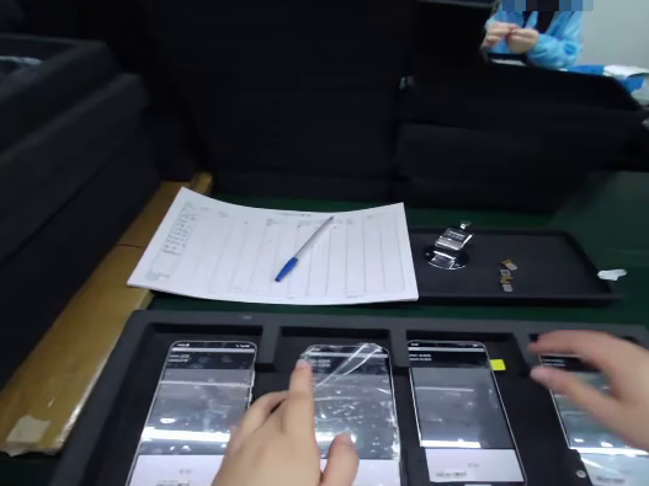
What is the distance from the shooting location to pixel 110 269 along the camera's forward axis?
41.3cm

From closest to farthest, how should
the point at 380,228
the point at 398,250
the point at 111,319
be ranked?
the point at 111,319
the point at 398,250
the point at 380,228

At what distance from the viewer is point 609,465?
25.0 centimetres

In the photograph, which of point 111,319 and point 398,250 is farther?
point 398,250

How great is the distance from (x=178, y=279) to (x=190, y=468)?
242mm

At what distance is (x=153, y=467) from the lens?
0.238 metres

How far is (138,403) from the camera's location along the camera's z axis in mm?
287

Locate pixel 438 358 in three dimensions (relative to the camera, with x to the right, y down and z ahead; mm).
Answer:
(104, 136, 331)

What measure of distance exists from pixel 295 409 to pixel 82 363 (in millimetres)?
217

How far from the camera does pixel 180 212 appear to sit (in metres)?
0.503

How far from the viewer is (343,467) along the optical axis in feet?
0.639

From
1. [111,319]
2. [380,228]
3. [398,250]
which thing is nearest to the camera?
[111,319]

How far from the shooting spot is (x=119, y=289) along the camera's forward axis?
0.393 meters

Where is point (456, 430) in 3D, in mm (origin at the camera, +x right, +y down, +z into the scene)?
(106, 194, 271)

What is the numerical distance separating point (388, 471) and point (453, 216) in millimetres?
484

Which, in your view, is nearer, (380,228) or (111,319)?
(111,319)

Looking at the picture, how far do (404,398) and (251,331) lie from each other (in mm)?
157

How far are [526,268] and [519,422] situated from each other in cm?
24.5

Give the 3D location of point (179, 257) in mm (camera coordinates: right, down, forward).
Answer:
(-158, 23, 442)

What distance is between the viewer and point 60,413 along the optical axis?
27.7 centimetres

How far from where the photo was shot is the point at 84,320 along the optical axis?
1.188 ft

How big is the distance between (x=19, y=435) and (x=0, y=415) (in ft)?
0.103

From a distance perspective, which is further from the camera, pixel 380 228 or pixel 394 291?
pixel 380 228
